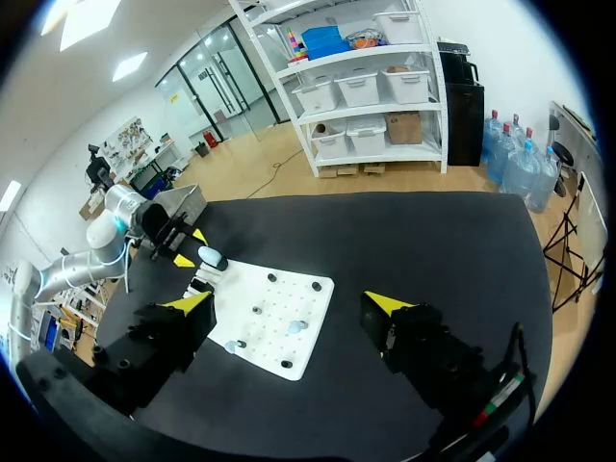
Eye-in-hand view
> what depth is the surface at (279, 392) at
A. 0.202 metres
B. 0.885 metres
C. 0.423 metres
A
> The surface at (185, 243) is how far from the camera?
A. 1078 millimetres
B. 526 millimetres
B
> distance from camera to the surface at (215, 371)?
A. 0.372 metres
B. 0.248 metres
B
